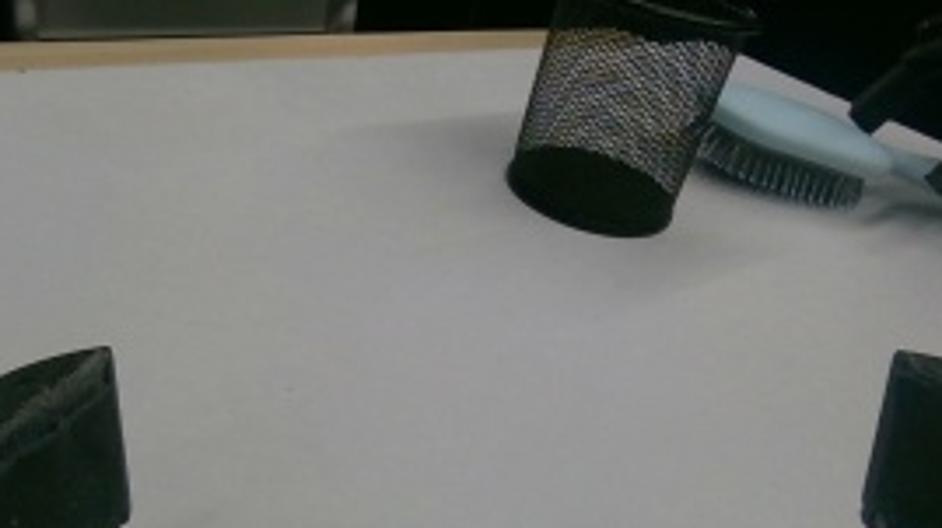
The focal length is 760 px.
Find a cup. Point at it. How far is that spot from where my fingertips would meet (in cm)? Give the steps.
Where the fingertips would meet: at (492, 375), depth ≈ 11.4 cm
Cup: at (646, 36), depth ≈ 30.1 cm
Ahead = object depth - fingertip depth = 30.1 - 11.4 = 18.7 cm
Right of the fingertips ≈ 7.7 cm
Down from the fingertips ≈ -12.2 cm
Straight-line distance = √(ahead² + right² + down²) = √(18.7² + 7.7² + (-12.2)²) = 23.6 cm
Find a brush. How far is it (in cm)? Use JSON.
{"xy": [786, 148], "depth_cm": 40.1}
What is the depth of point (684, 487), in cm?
22.8
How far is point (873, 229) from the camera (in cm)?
42.2
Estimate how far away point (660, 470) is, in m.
0.232
